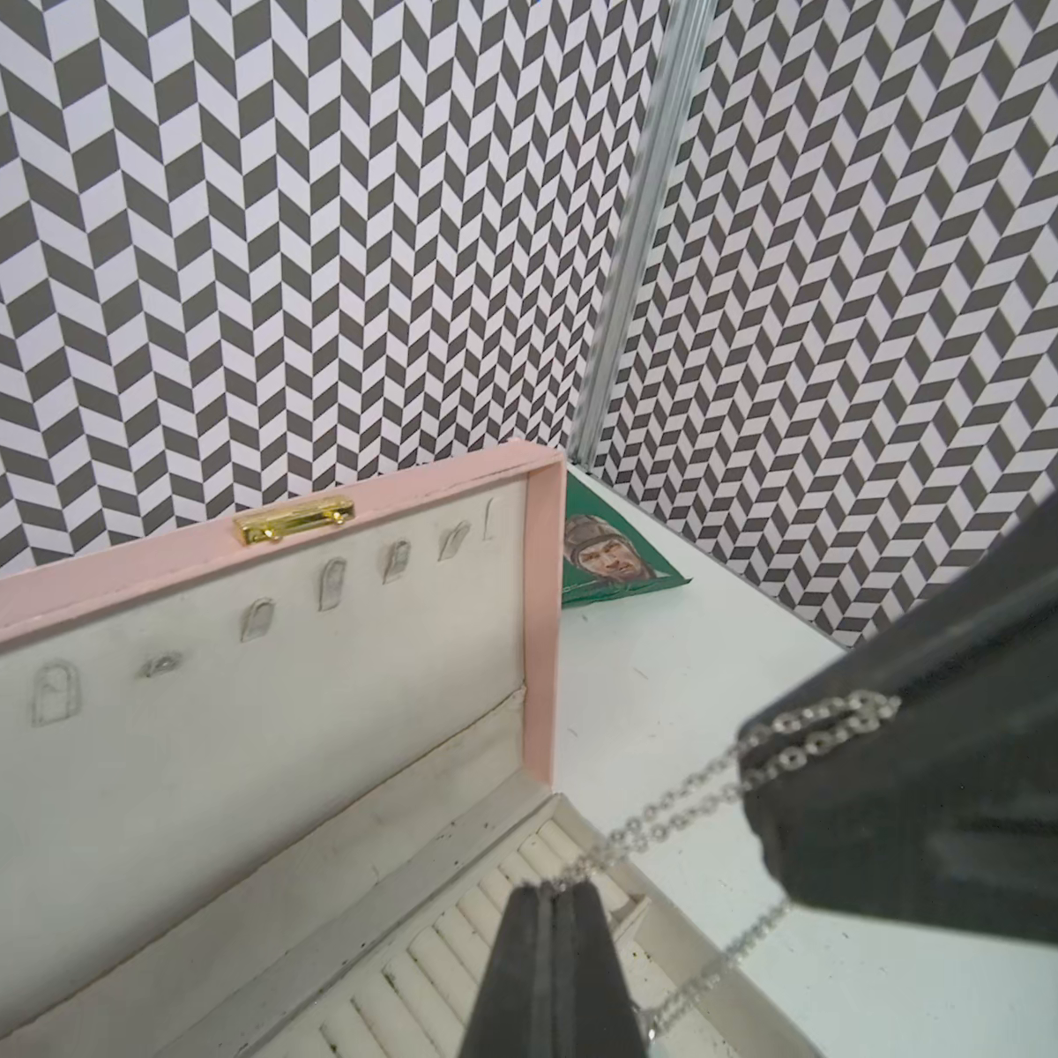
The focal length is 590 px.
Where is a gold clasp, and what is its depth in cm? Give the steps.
Location: (273, 523)
Edges: (240, 532), (353, 507)
Size in pixels = √((353 - 240)² + (532 - 507)²) = 116 px
True size ≈ 3.6 cm
Distance = focal length · true size / size in pixels = 590 · 3.6 / 116 = 18.3 cm
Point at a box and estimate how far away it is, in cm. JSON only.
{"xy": [144, 799], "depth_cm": 18.9}
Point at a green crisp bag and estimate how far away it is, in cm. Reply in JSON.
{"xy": [614, 567], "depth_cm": 60.0}
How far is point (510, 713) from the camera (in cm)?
31.8
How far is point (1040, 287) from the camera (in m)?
0.486
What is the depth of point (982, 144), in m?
0.485
